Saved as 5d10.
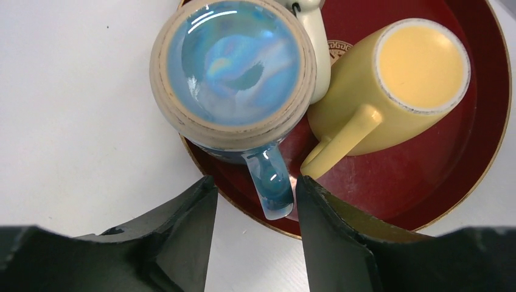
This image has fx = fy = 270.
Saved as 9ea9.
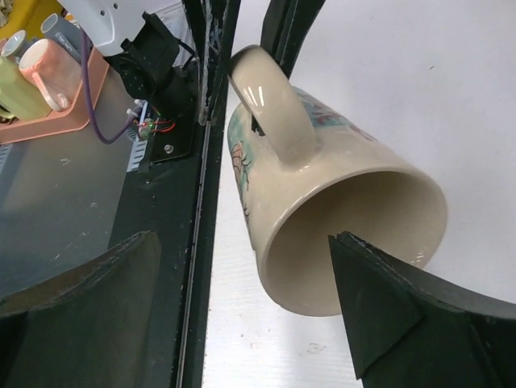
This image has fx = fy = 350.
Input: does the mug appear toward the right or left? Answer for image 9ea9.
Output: left
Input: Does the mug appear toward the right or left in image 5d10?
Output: right
